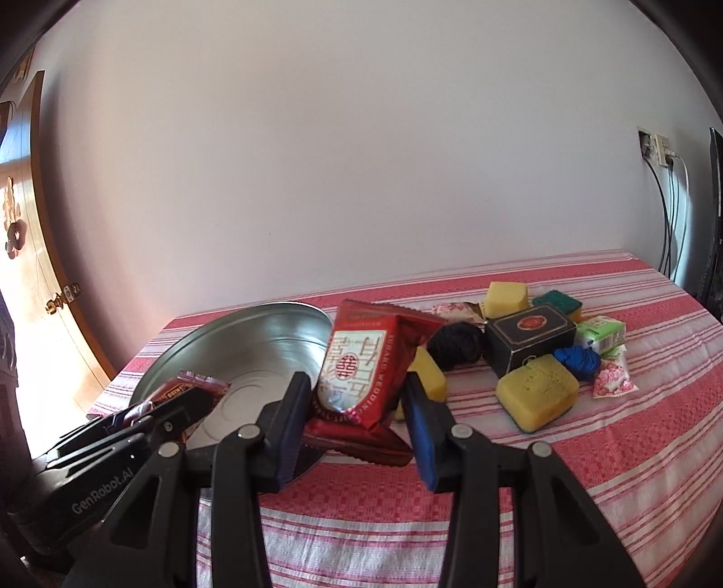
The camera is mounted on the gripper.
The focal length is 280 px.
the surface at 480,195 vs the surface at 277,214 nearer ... the surface at 480,195
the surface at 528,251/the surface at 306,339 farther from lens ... the surface at 528,251
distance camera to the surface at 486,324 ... 25.1 centimetres
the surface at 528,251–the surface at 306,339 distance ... 44.7 centimetres
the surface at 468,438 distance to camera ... 7.1 centimetres
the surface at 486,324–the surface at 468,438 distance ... 20.5 centimetres
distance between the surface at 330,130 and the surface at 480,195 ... 28.3 centimetres
